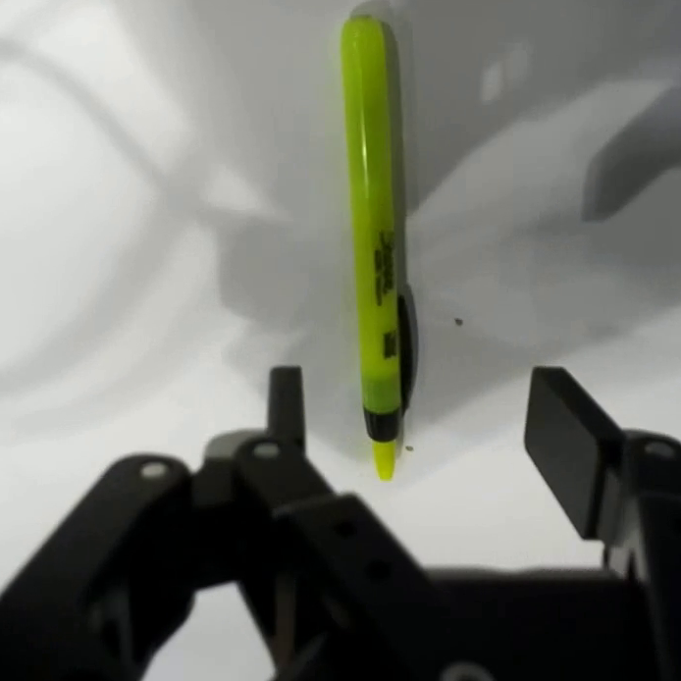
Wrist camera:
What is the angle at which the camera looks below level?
56 degrees

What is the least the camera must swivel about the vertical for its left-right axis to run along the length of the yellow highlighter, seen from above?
87 degrees

